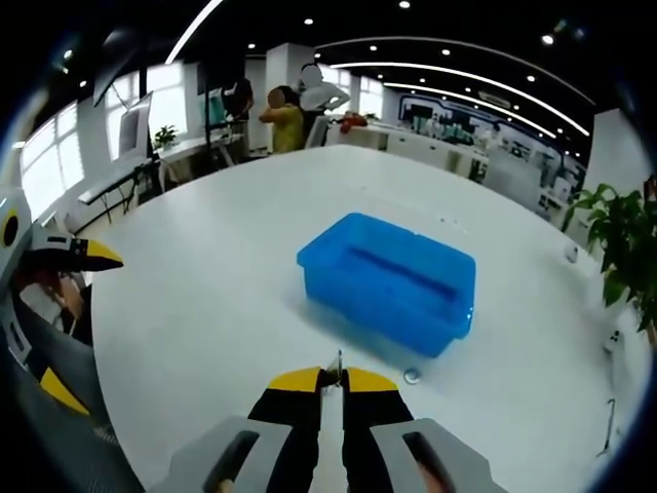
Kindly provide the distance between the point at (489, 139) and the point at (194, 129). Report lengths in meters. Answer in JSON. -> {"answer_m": 6.104}
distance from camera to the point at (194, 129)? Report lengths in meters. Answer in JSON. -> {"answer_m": 2.982}
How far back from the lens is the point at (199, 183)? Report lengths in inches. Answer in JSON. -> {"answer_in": 21.2}
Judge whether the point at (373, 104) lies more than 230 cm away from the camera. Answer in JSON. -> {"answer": true}
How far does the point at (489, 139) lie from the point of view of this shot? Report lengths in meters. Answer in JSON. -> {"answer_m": 3.221}
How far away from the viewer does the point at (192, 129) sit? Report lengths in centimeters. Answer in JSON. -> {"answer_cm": 295.2}
